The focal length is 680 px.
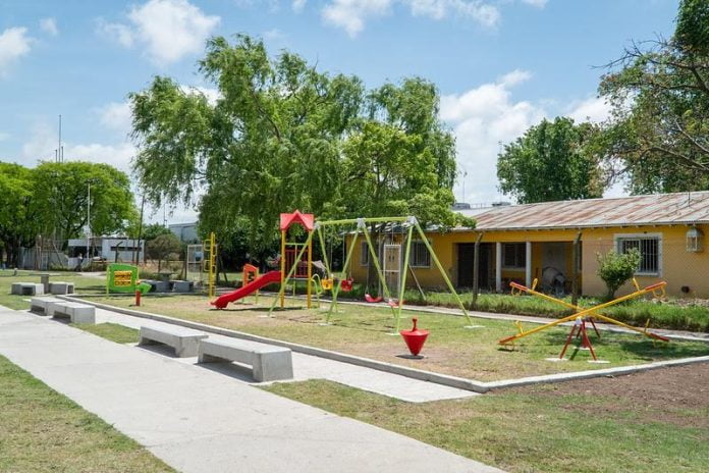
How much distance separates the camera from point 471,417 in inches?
268

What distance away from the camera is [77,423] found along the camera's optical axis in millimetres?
6375

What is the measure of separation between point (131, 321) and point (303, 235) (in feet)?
67.0

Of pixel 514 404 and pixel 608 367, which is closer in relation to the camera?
pixel 514 404

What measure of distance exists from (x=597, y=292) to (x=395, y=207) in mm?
7310

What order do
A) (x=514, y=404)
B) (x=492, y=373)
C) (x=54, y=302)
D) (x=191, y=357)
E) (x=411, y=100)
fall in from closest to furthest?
(x=514, y=404) < (x=492, y=373) < (x=191, y=357) < (x=54, y=302) < (x=411, y=100)

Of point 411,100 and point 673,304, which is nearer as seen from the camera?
point 673,304

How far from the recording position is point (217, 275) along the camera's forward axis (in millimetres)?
33281

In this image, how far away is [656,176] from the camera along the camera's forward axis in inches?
565

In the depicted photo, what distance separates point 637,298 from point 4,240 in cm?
6666

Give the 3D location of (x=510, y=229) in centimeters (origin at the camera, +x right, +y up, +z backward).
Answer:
(589, 25, -2548)

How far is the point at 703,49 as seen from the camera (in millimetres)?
12781

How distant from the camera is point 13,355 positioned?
10.8 metres

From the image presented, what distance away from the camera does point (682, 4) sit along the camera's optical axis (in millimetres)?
18734

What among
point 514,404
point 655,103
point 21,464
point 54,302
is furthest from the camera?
point 54,302

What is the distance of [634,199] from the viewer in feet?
85.3

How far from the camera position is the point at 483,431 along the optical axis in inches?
246

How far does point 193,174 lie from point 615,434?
25.4 meters

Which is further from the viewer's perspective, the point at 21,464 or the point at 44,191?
the point at 44,191

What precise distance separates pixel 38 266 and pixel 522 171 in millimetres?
44107

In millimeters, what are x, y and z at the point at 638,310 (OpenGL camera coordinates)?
(6534, -1701, -15594)

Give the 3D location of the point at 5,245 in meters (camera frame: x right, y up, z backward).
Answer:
(-37.33, -0.93, -72.44)

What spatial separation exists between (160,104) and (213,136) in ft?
9.31
